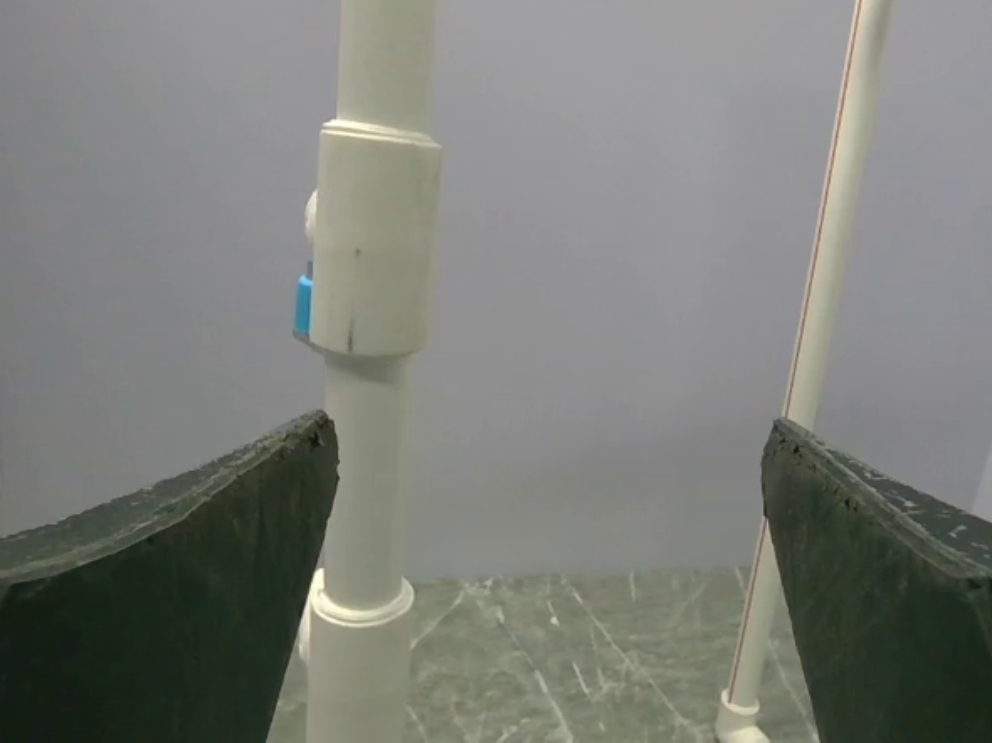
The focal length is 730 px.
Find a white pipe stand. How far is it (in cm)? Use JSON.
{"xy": [379, 155], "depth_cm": 19.3}
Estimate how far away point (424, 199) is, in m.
0.203
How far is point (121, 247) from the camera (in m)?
0.669
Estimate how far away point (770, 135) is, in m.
0.808
